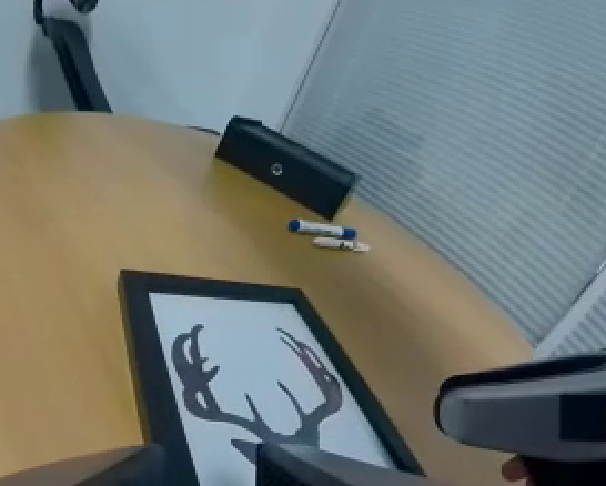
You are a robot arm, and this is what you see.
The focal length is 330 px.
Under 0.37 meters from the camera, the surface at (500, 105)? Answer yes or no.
No.
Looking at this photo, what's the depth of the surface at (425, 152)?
1.043 meters.
